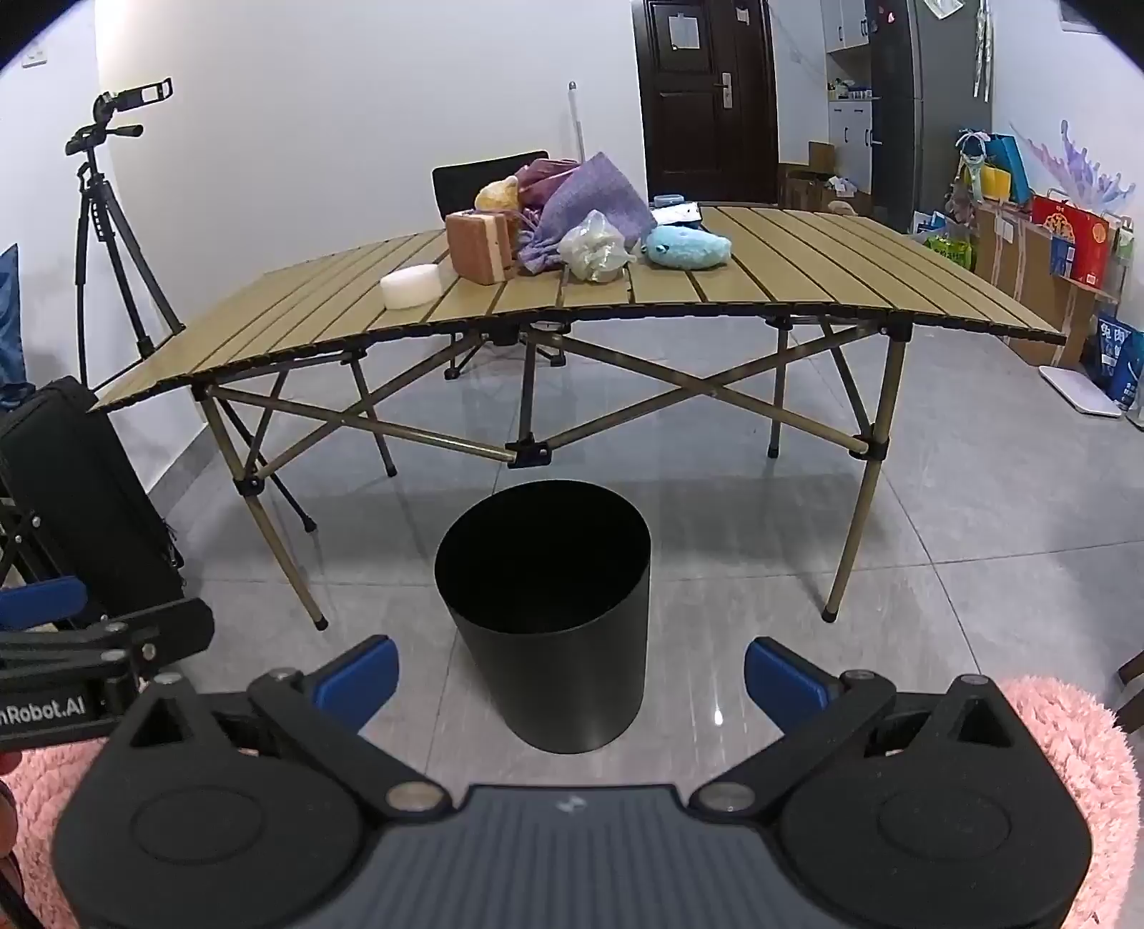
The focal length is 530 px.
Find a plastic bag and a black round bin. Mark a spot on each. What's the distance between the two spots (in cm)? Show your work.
Plastic bag: pixel (593, 253), depth ~ 43.8 cm
Black round bin: pixel (542, 572), depth ~ 68.7 cm
Offset in the image plane ~ 31.6 cm
Depth offset = 68.7 - 43.8 = 24.9 cm
Total distance = sqrt(offset in the image plane**2 + depth offset**2) = sqrt(31.6**2 + 24.9**2) = 40.2 cm
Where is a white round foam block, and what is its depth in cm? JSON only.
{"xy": [415, 285], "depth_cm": 46.7}
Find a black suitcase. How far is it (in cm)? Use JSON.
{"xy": [141, 562], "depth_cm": 70.8}
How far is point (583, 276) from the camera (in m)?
0.460
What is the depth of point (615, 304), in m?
0.412
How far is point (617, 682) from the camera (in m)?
0.556
